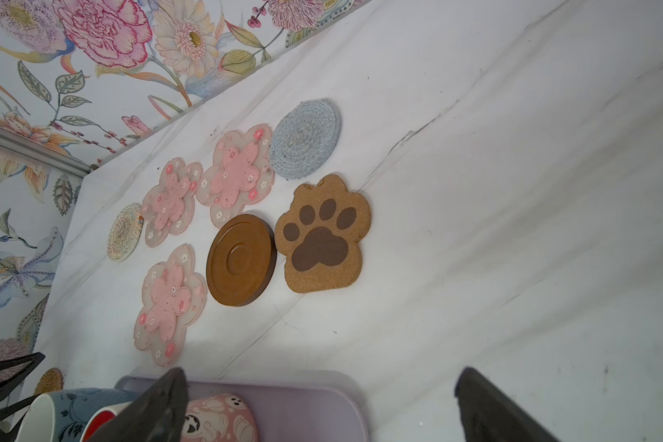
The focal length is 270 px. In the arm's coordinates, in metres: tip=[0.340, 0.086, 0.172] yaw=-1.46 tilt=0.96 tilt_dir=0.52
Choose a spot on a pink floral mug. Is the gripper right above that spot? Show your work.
Pink floral mug: at (219, 428)
Going straight down, the gripper lands at: (411, 360)
Error right in the image: about -0.159 m
Error up in the image: about -0.051 m
Image right, in the arm's axes = (cos(yaw), sin(yaw)) = (cos(-1.46), sin(-1.46)) = (0.111, -0.994)
Image up, in the arm's axes = (-sin(yaw), cos(yaw)) = (0.994, 0.111)
Move = error right * image right + error up * image up = -0.159 * (0.111, -0.994) + (-0.051) * (0.994, 0.111) = (-0.068, 0.152) m
Goal = tip + move = (0.340, 0.086) + (-0.068, 0.152) = (0.272, 0.238) m
Distance to move = sqrt((-0.068)^2 + 0.152^2) = 0.167 m
Lined up (within 0.02 m)? 0.167 >= 0.02, so no
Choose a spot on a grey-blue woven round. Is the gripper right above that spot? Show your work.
Grey-blue woven round: at (305, 134)
Going straight down, the gripper lands at: (411, 360)
Error right in the image: about -0.097 m
Error up in the image: about 0.246 m
Image right, in the arm's axes = (cos(yaw), sin(yaw)) = (cos(-1.46), sin(-1.46)) = (0.111, -0.994)
Image up, in the arm's axes = (-sin(yaw), cos(yaw)) = (0.994, 0.111)
Move = error right * image right + error up * image up = -0.097 * (0.111, -0.994) + 0.246 * (0.994, 0.111) = (0.234, 0.124) m
Goal = tip + move = (0.340, 0.086) + (0.234, 0.124) = (0.574, 0.210) m
Distance to move = sqrt(0.234^2 + 0.124^2) = 0.265 m
Lined up (within 0.02 m)? 0.265 >= 0.02, so no
